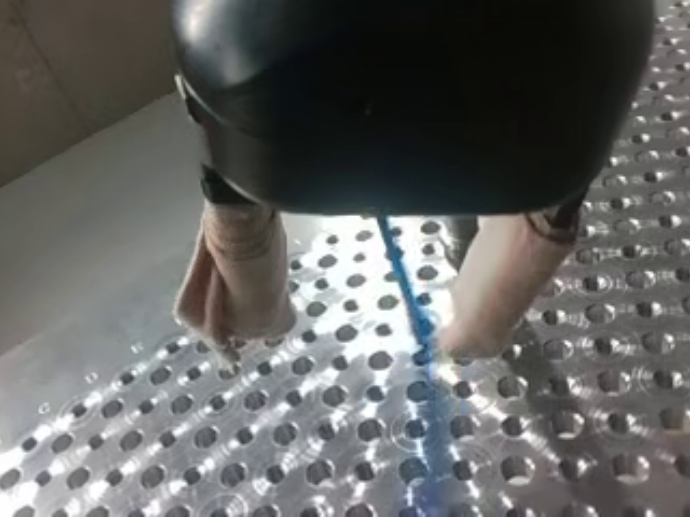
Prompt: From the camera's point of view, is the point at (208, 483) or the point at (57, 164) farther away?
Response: point at (57, 164)

